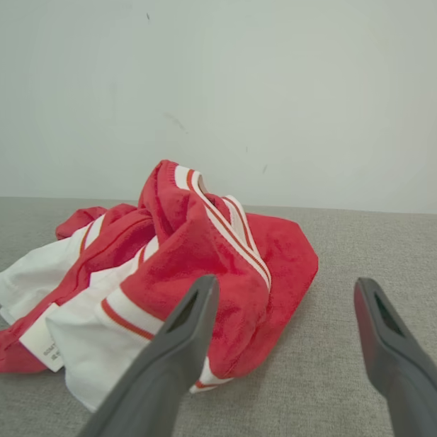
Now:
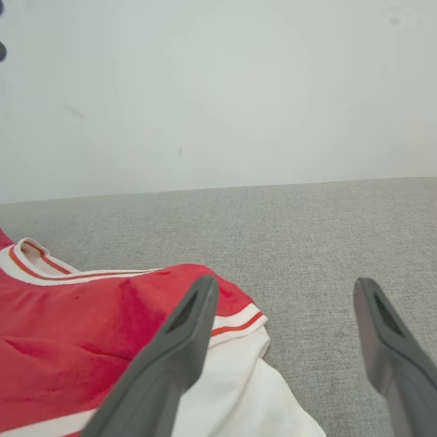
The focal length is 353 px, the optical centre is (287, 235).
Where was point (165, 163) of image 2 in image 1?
[247, 174]
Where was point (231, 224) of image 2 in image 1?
[320, 249]
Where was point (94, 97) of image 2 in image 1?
[192, 106]
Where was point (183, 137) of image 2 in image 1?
[268, 152]
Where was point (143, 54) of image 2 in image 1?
[243, 70]
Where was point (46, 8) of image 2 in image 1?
[161, 21]
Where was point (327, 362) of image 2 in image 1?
hidden
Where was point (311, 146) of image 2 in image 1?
[395, 172]
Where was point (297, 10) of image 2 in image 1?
[400, 35]
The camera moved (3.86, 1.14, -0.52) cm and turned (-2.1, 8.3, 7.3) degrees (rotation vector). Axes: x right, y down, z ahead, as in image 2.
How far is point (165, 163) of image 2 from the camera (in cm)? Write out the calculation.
Same point in image 1: (247, 174)
Lens distortion: small
With the camera's turn undone = (247, 174) rotated by (2.1, -8.3, -7.3) degrees = (185, 168)
Parallax in x = 185 − 165 = 20 px
Pixels from centre = 185 − 287 = -102 px
Depth = (focal length × move right − pixels from centre × move ahead) ÷ parallax = (353 × 3.86 − (-102) × (-0.52)) ÷ 20 = (1362.58 − 53.04) ÷ 20 = 1309.54 ÷ 20 = 65.5 cm
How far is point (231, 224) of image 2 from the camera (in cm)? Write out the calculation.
Same point in image 1: (320, 249)
Lens distortion: small
With the camera's turn undone = (320, 249) rotated by (2.1, -8.3, -7.3) degrees = (270, 235)
Parallax in x = 270 − 231 = 39 px
Pixels from centre = 270 − 287 = -17 px
Depth = (focal length × move right − pixels from centre × move ahead) ÷ parallax = (353 × 3.86 − (-17) × (-0.52)) ÷ 39 = (1362.58 − 8.84) ÷ 39 = 1353.74 ÷ 39 = 34.7 cm
